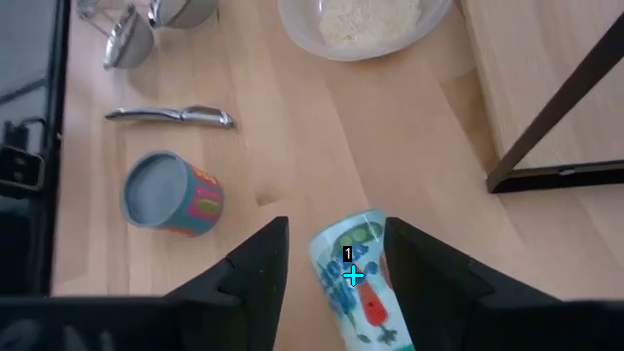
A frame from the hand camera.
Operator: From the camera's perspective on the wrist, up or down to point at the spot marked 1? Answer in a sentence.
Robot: To line up on the spot marked 1, the camera view shows the gripper should go down.
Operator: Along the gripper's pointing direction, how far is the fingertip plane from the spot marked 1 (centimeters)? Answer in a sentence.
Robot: The approach-axis offset between the TCP and the spot marked 1 is 5.9 cm.
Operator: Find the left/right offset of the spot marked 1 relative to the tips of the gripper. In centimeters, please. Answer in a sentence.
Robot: Laterally, the spot marked 1 lies away from the gripper tips by 1.4 cm right.
